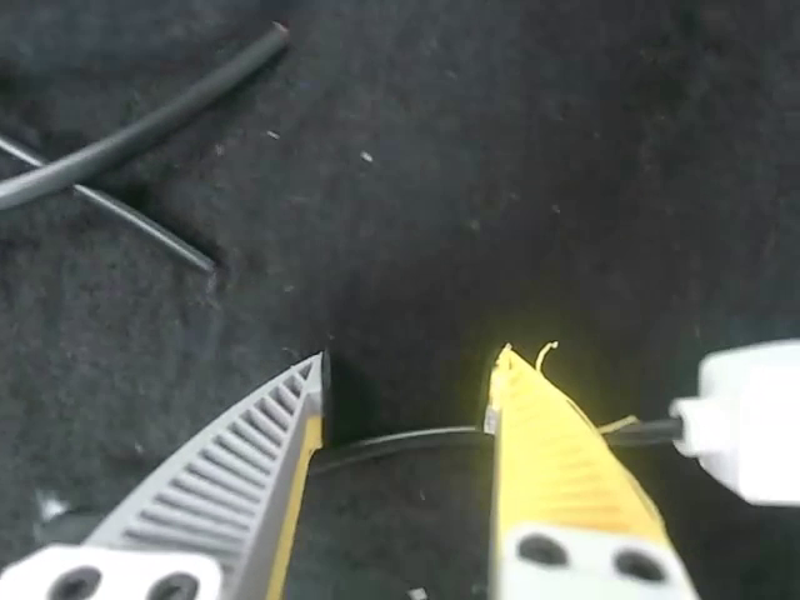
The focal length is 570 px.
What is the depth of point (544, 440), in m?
0.096
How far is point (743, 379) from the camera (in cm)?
11.2
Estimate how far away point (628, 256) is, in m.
0.125
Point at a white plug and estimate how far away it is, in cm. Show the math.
Pixel: (743, 419)
Endpoints: (735, 349), (735, 491)
Size in the image = 491 - 349 = 142 px
Real size ~ 2.8 cm
Distance = focal length * real size / size in the image = 570 * 2.8 / 142 = 11.2 cm
